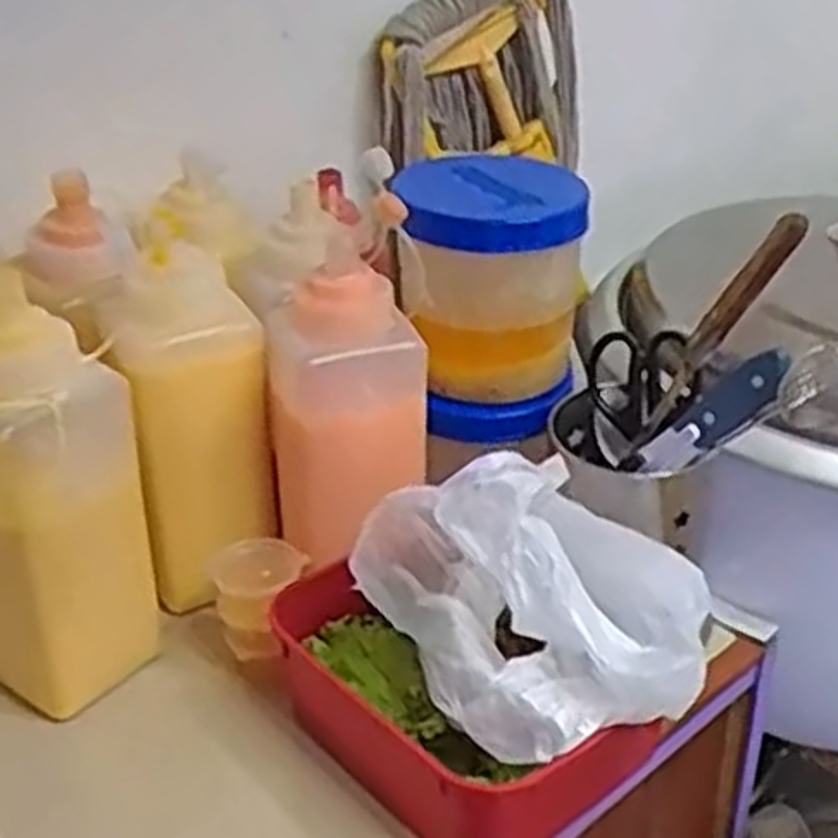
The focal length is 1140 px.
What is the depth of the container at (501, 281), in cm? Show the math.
Opposite edges: (488, 153), (488, 444)
Real size ≈ 18.0 cm
Size in pixels = 444 - 153 = 291 px
Depth = focal length * real size / size in pixels = 1140 * 18.0 / 291 = 70.5 cm
